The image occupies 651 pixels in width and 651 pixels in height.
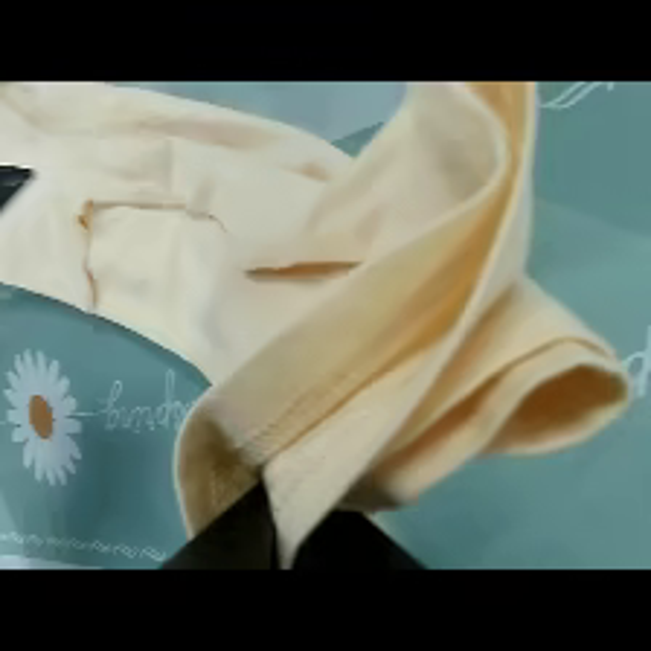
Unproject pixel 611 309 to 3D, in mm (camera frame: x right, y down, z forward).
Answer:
(145, -23, 295)

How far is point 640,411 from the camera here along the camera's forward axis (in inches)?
11.49

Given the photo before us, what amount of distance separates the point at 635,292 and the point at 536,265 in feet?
0.14

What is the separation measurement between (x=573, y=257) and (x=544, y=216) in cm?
2.3

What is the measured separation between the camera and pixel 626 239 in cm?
29.0

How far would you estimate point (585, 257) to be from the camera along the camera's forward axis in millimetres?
301

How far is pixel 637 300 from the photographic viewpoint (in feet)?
0.95

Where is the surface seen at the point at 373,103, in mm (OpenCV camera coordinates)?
(47, -135, 348)

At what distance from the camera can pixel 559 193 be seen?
305mm

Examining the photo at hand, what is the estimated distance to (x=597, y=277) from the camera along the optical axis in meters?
0.30

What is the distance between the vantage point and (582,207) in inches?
11.80

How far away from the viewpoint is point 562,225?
305 millimetres

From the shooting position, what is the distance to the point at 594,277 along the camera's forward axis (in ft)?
0.98

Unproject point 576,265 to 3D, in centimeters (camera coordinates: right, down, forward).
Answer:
(13.4, -4.4, 30.3)
